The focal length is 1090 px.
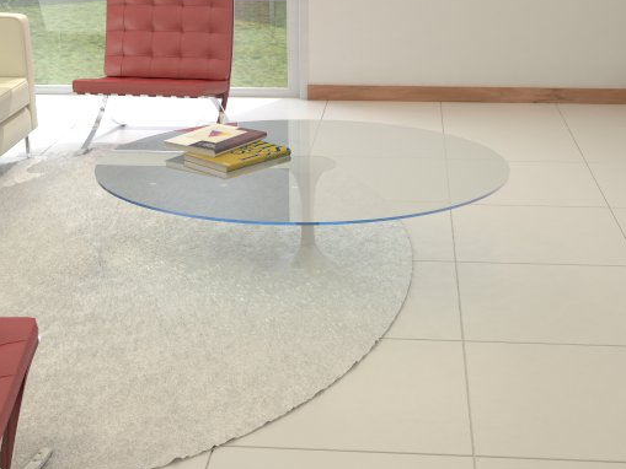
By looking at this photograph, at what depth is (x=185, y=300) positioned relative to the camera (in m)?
3.86

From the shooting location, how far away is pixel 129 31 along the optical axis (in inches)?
231

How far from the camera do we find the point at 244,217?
11.5ft

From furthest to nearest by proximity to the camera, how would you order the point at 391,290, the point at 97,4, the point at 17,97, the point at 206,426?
the point at 97,4, the point at 17,97, the point at 391,290, the point at 206,426

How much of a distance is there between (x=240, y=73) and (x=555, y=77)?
1.95m

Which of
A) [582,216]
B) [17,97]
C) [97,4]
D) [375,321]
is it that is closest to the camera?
[375,321]

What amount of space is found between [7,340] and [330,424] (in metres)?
0.92

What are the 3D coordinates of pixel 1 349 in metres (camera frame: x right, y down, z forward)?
(-0.76, 0.28, 2.67)

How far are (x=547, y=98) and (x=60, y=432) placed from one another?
14.5 ft

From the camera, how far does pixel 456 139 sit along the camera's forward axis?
172 inches

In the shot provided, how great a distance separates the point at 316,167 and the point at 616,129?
2670 millimetres

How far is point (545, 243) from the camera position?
439 cm

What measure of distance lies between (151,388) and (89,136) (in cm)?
277

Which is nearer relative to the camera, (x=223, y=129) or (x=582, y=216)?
(x=223, y=129)

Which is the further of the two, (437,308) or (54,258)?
(54,258)

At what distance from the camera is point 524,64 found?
21.6ft

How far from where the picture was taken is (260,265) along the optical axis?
4.15 meters

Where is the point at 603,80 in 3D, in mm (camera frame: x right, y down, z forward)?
(1760, -937, 6584)

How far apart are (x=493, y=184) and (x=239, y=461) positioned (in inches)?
57.2

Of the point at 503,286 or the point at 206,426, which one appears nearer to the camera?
the point at 206,426

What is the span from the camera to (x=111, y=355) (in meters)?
3.46

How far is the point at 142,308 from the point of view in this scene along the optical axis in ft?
12.5

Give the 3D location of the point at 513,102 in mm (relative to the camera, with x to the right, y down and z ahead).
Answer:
(1230, -812, 6667)
